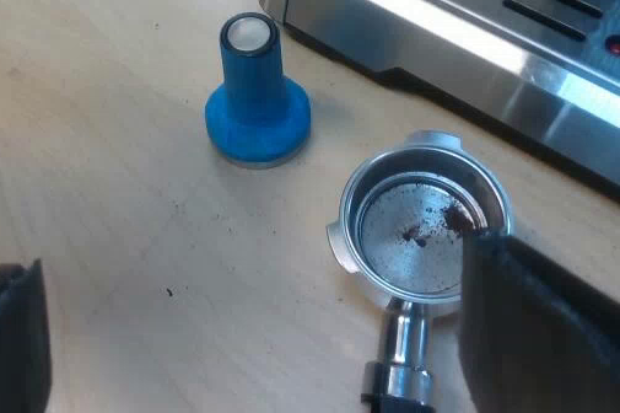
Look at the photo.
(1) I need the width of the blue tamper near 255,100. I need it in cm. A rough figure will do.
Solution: 4 cm
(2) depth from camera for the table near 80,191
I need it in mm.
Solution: 356 mm
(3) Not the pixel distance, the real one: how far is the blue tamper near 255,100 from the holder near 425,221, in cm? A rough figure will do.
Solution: 9 cm
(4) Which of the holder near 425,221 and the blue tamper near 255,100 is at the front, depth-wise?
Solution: the holder
